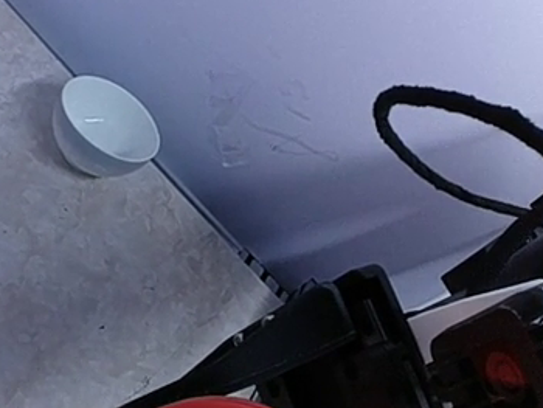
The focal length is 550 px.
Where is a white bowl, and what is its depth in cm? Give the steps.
Location: (120, 127)
Endpoints: (62, 90), (139, 167)
Size in the image = sqrt((139 - 62)**2 + (167 - 90)**2) = 109 px
Physical size ~ 11.4 cm
Distance from the camera = focal length * physical size / size in the image = 550 * 11.4 / 109 = 57.5 cm
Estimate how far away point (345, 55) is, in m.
0.617
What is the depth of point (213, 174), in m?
0.744
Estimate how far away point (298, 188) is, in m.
0.701
